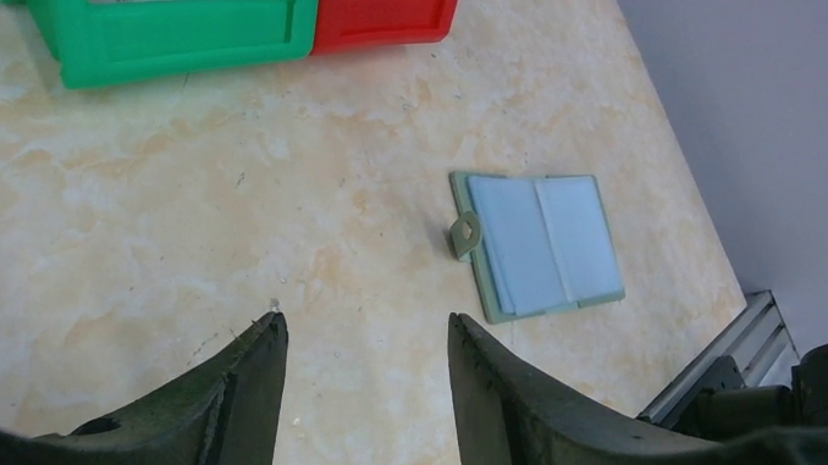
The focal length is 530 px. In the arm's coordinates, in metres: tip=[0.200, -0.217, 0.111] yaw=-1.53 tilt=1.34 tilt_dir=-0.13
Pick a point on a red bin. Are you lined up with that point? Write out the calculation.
Red bin: at (398, 15)
Going straight down, the gripper lands at: (232, 382)
Offset right in the picture: about 0.062 m
Offset up in the picture: about 0.214 m
Picture right, in the arm's axes = (cos(yaw), sin(yaw)) = (cos(-1.53), sin(-1.53)) = (0.041, -0.999)
Picture up, in the arm's axes = (-sin(yaw), cos(yaw)) = (0.999, 0.041)
Move = offset right * picture right + offset up * picture up = 0.062 * (0.041, -0.999) + 0.214 * (0.999, 0.041) = (0.216, -0.053) m
Goal = tip + move = (0.200, -0.217) + (0.216, -0.053) = (0.416, -0.270) m
Distance to move = sqrt(0.216^2 + (-0.053)^2) = 0.222 m
Lined up (within 0.02 m)? 0.222 >= 0.02, so no
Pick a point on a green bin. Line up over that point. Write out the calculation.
Green bin: at (122, 42)
Going straight down, the gripper lands at: (232, 382)
Offset right in the picture: about -0.074 m
Offset up in the picture: about 0.112 m
Picture right, in the arm's axes = (cos(yaw), sin(yaw)) = (cos(-1.53), sin(-1.53)) = (0.041, -0.999)
Picture up, in the arm's axes = (-sin(yaw), cos(yaw)) = (0.999, 0.041)
Move = offset right * picture right + offset up * picture up = -0.074 * (0.041, -0.999) + 0.112 * (0.999, 0.041) = (0.109, 0.079) m
Goal = tip + move = (0.200, -0.217) + (0.109, 0.079) = (0.309, -0.138) m
Distance to move = sqrt(0.109^2 + 0.079^2) = 0.135 m
Lined up before the move (within 0.02 m)? 0.135 >= 0.02, so no
